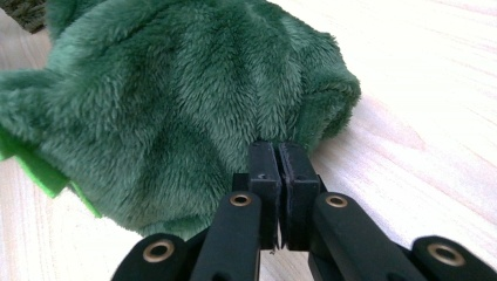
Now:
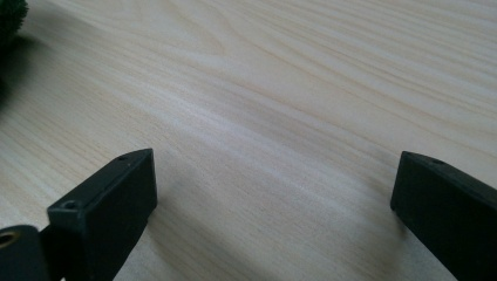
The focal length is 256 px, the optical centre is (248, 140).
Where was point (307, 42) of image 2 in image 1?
out of view
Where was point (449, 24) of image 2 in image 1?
out of view
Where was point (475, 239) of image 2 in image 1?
on the gripper
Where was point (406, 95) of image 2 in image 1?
out of view
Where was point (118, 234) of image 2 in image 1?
on the gripper
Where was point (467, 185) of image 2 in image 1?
on the gripper
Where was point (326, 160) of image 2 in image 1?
out of view
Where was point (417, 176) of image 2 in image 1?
on the gripper
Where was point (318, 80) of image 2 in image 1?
out of view
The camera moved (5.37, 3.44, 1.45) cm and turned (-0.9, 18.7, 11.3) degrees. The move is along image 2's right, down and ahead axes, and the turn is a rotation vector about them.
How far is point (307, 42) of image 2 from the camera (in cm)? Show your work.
Same point in image 1: out of view, so can't triangulate
Depth by eye: about 14.0 cm
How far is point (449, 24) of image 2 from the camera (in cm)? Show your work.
Same point in image 1: out of view, so can't triangulate
Depth by eye: about 14.7 cm
